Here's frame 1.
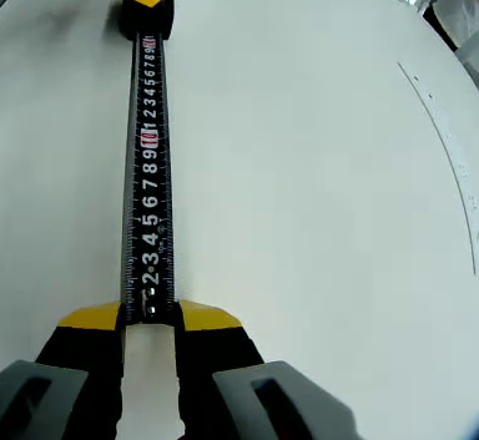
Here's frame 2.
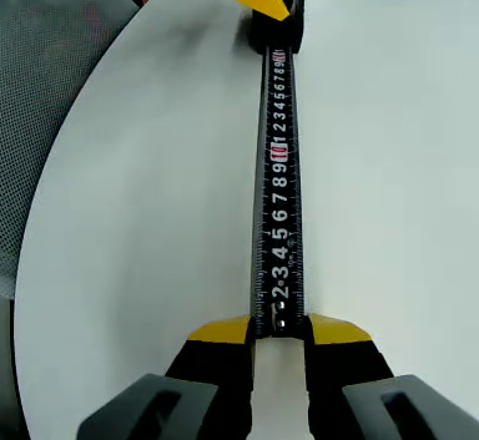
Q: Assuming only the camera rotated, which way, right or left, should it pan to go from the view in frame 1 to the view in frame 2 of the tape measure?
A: left
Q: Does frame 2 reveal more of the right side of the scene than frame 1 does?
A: no
